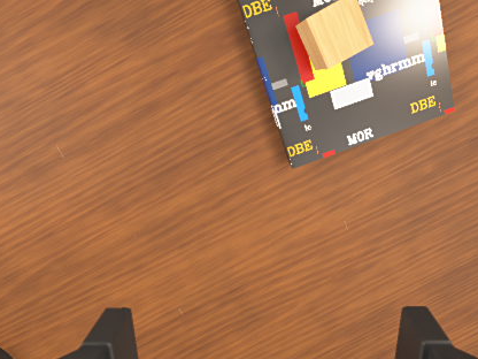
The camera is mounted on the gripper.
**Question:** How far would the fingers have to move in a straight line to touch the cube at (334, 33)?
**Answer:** 18.2 centimetres.

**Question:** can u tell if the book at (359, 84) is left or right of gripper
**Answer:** Right.

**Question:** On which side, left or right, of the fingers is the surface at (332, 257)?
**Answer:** Right.

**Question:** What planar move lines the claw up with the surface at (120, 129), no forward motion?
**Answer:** Left by 11.2 centimetres, then up by 4.7 centimetres.

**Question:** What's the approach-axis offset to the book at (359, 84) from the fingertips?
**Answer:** 17.3 centimetres.

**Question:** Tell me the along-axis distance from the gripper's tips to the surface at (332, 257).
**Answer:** 18.6 centimetres.

